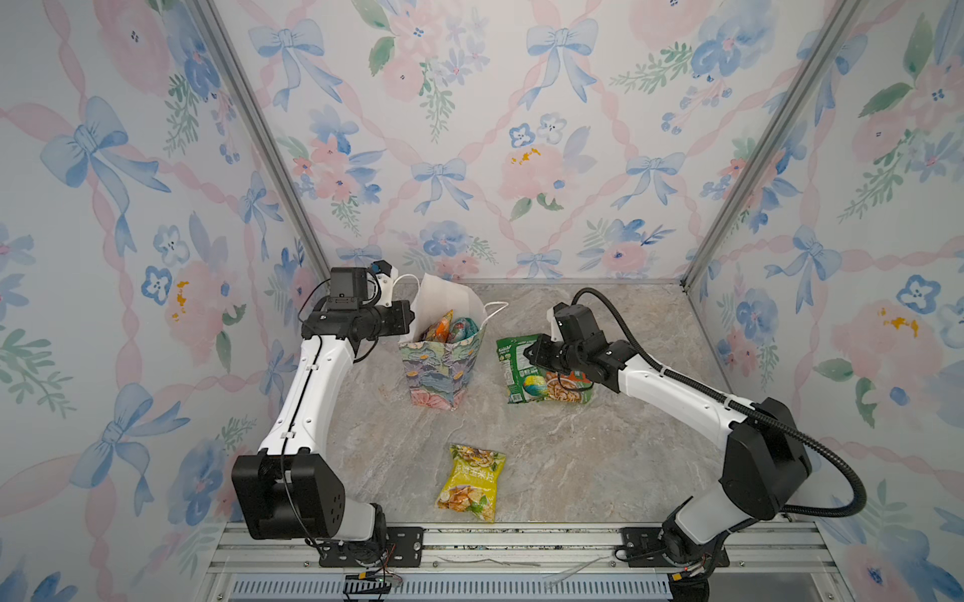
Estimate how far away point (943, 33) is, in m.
0.567
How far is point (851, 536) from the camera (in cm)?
70.8
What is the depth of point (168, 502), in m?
0.631
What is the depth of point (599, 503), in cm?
81.4
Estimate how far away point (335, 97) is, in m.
0.841
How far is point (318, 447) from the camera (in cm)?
43.6
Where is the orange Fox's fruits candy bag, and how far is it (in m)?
(440, 331), 0.886 m
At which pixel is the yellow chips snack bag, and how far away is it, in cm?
(471, 484), 80.1 cm
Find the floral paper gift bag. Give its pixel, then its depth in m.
(441, 374), 0.839 m
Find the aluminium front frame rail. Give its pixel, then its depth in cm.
(462, 562), 74.2 cm
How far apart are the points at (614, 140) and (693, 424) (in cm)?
71.3
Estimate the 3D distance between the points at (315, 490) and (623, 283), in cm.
109.2
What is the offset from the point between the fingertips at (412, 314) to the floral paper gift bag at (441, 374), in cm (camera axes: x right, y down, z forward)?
6.1, 13.5, 1.6
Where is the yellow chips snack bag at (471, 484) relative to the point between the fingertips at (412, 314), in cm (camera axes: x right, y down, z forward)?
13.0, 36.3, -2.2
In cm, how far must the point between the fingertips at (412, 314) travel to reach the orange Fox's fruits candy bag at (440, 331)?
9.1
